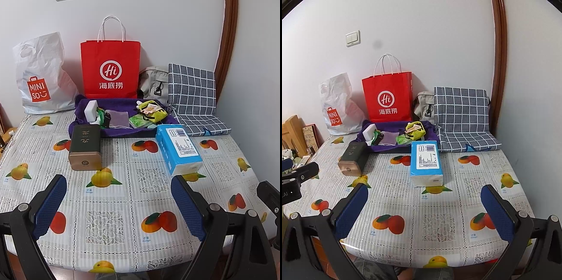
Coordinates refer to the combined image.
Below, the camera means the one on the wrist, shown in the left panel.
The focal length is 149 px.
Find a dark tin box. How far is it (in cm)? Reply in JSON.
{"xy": [85, 148], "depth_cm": 35.4}
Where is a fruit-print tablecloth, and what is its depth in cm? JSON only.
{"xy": [111, 220], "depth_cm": 28.4}
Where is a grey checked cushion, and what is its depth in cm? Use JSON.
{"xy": [196, 99], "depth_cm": 57.2}
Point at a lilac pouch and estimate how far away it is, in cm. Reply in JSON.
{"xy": [119, 118], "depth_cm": 54.1}
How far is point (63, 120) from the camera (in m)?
0.537
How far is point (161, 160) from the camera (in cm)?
41.9
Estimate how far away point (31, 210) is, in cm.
6.5
